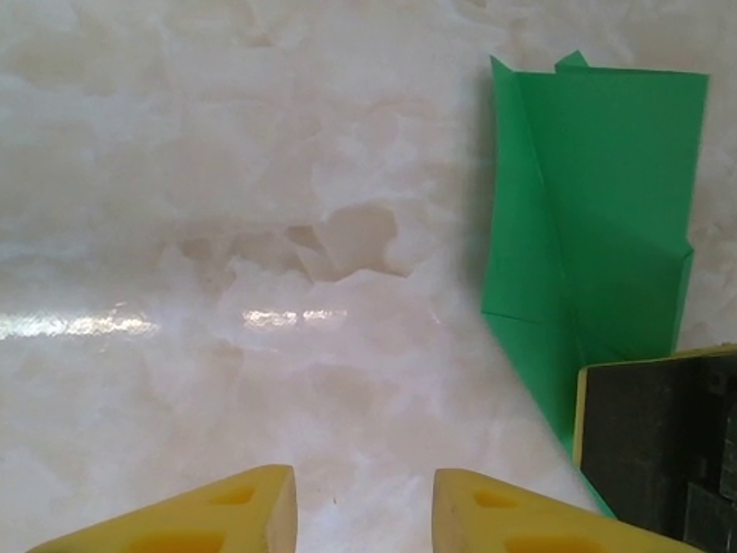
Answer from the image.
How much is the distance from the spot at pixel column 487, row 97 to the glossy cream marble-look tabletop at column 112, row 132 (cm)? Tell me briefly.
About 13.7 cm, straight-line.
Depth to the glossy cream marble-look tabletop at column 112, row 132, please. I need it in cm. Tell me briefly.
It's roughly 19.7 cm from the lens.
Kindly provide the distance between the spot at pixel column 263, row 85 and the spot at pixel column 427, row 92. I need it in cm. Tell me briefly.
I'd say 6.1 cm.
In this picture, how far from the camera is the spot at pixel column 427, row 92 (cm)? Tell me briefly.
It's roughly 22.7 cm from the lens.
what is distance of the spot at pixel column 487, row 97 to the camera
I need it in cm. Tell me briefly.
That's 23.3 cm.
